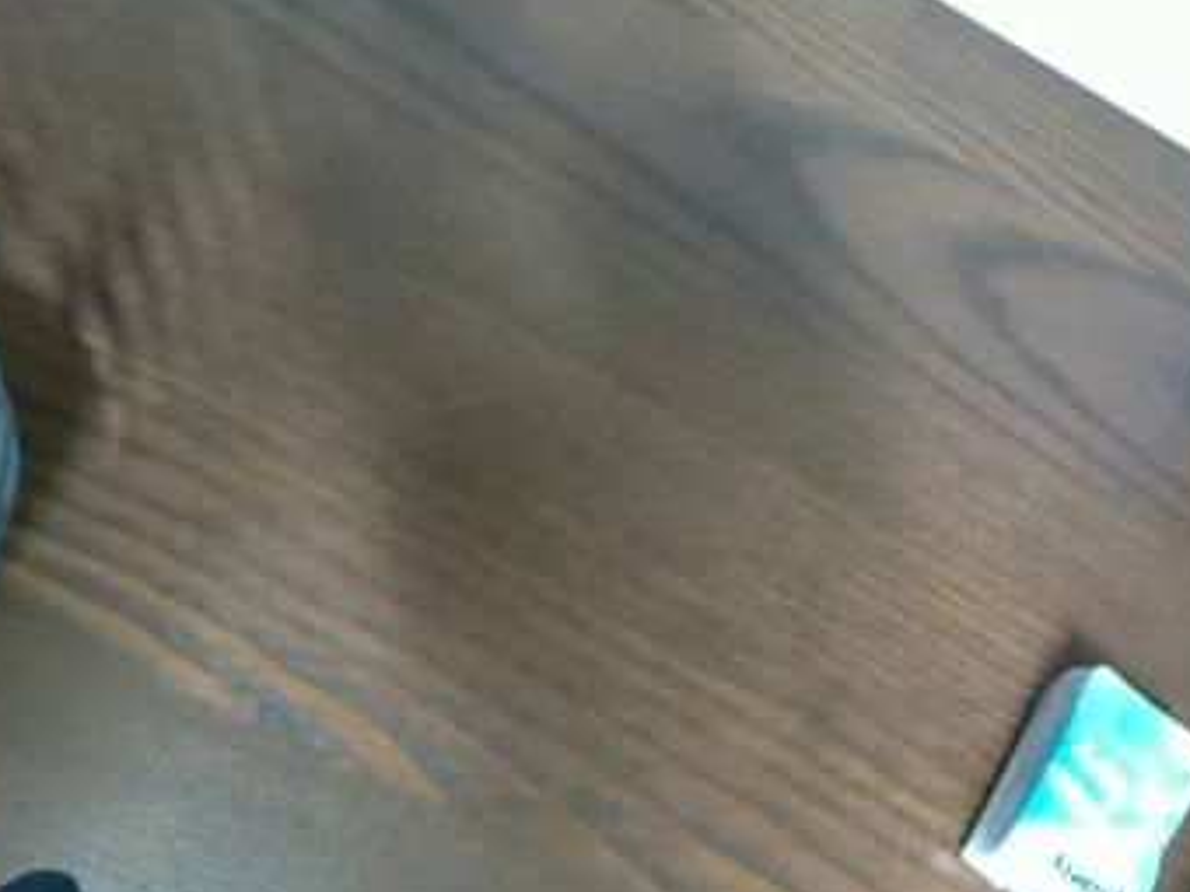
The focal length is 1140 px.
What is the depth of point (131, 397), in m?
0.329
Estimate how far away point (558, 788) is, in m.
0.334
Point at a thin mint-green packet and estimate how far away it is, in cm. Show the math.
Position in the image: (1107, 764)
Edge pixels: (1009, 765), (1166, 843)
Apparent size = √((1166 − 1009)² + (843 − 765)²) = 175 px
True size ≈ 5.2 cm
Depth = focal length × true size ÷ apparent size = 1140 × 5.2 ÷ 175 = 33.9 cm
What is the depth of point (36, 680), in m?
0.305
